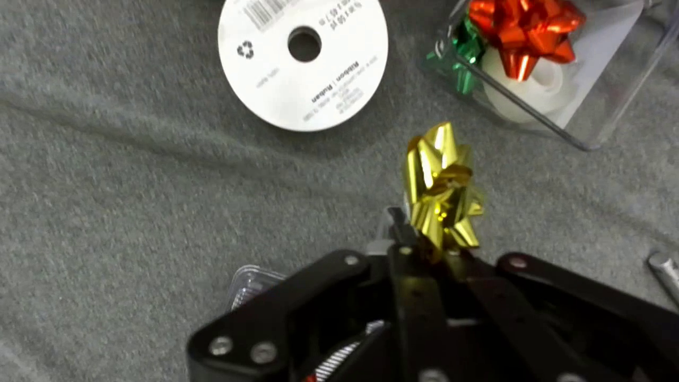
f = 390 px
(1) Depth of the gold bow @ (442, 191) from the viewer? [cm]
Solution: Depth: 13.4 centimeters.
(2) Please tell me the depth of the cloth @ (159, 223) as seen from the camera. [cm]
Solution: That's 25.7 centimeters.
(3) Which is farther from the spot the photo was taken from, the red bow @ (525, 32) or pixel (222, 224)?
Solution: Pixel (222, 224) is further.
(4) Compared with pixel (599, 202), is pixel (35, 184) farther from the camera? Reply YES or NO.
Solution: NO.
(5) Estimate the true distance between the red bow @ (525, 32) and the cloth @ (159, 223). [cm]
Solution: Roughly 24.5 centimeters in a straight line.
(6) In this picture, how far from the camera is the box @ (551, 126)? [cm]
Solution: Maybe 22.4 centimeters.
(7) Give me the range from the camera to the green bow @ (466, 53). [cm]
Solution: I'd say 22.0 centimeters.
